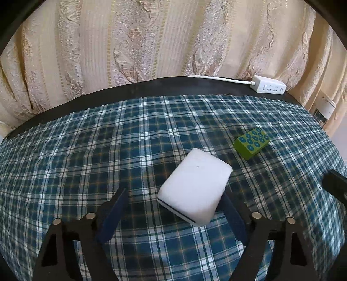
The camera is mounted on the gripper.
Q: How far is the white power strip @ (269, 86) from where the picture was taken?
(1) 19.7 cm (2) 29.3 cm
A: 2
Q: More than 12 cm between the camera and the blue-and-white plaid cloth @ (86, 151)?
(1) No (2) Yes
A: 2
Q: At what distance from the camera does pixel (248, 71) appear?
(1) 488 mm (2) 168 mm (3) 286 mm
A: 3
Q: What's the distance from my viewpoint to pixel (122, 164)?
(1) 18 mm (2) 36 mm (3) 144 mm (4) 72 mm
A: 3
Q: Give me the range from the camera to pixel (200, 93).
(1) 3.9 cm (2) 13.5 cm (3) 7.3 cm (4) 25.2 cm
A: 4
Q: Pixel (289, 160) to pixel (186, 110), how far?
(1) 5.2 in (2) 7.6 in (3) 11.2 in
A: 2
